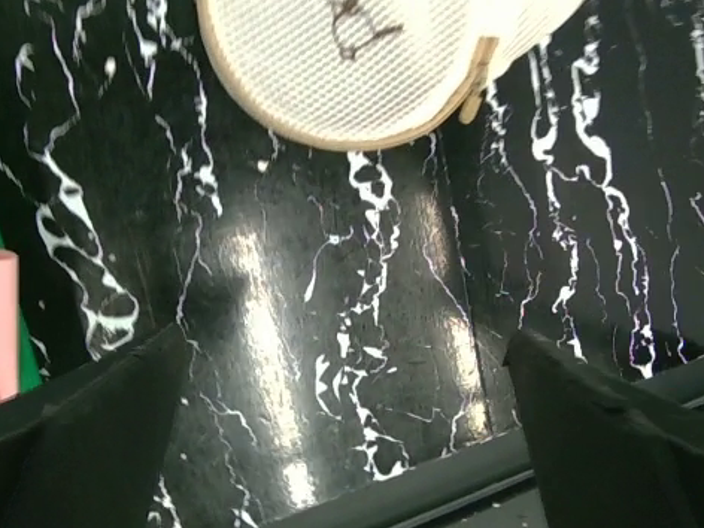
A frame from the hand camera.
In this photo, does the point at column 448, row 506 lie less than 80 centimeters from the point the shot was taken from? Answer yes or no. -> Yes
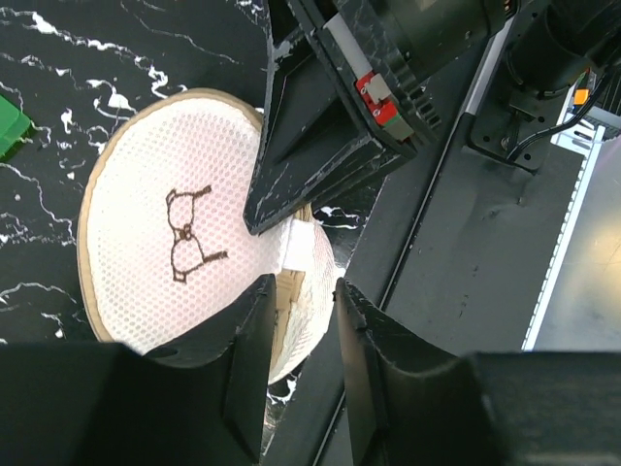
In this photo, does the point at column 286, row 76 lie less than 9 centimeters from the point the shot was taken from? Answer yes or no. -> No
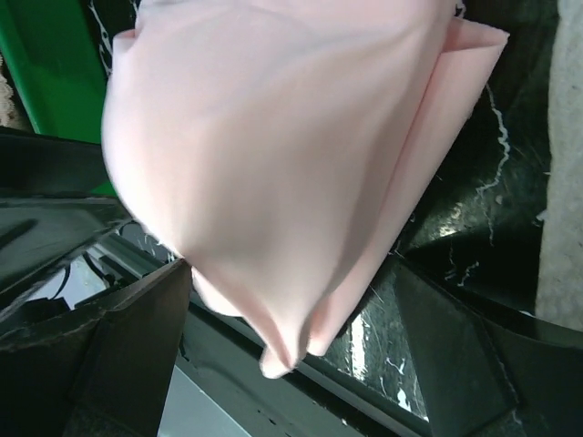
In this photo, does the point at column 254, row 107 lie less than 6.3 centimeters from the point the shot was taken from? Answer yes or no. -> No
